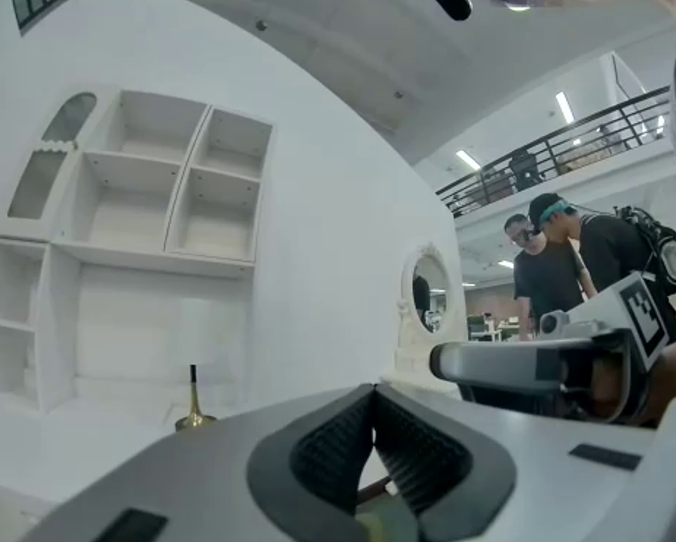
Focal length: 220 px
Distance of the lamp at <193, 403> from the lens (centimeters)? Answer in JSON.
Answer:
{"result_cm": 53.8}
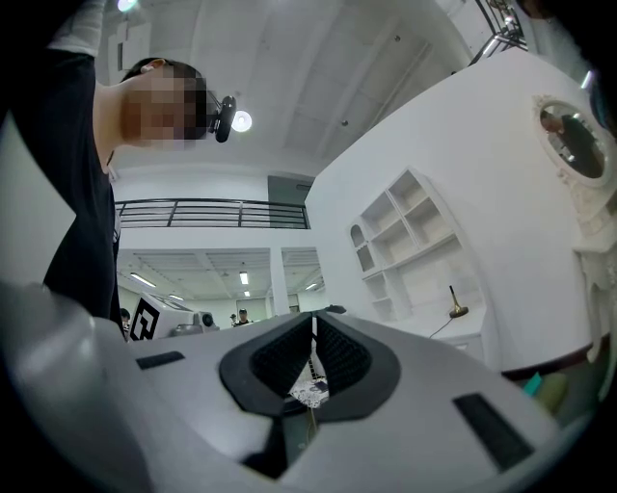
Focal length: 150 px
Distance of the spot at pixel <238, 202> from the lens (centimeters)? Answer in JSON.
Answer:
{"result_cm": 283.8}
